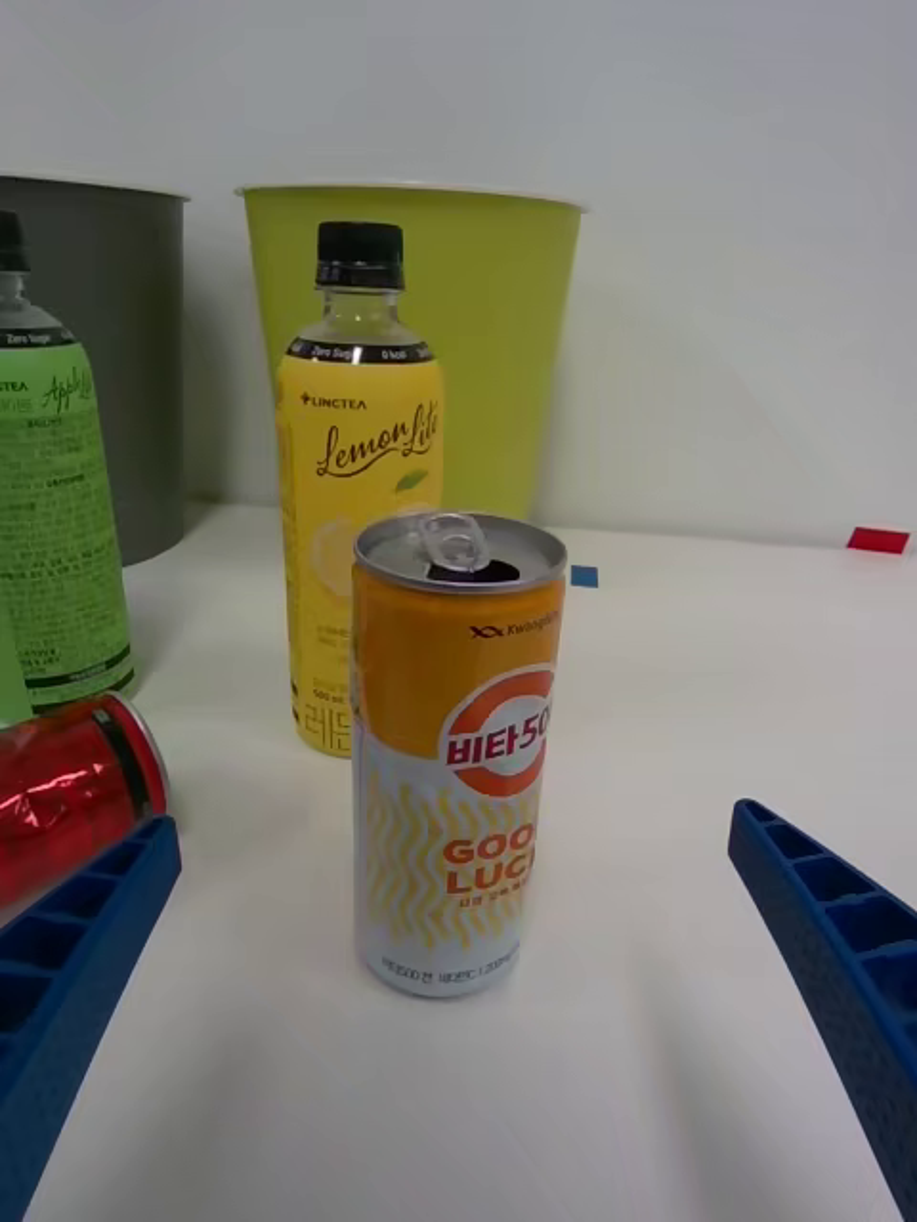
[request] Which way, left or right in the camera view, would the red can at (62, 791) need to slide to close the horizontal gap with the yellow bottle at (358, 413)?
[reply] right
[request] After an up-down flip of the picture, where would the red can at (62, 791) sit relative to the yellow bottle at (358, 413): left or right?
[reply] left
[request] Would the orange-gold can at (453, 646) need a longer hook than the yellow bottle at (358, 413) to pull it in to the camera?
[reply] no
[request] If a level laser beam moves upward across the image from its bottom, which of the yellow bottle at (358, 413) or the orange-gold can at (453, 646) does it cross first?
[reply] the orange-gold can
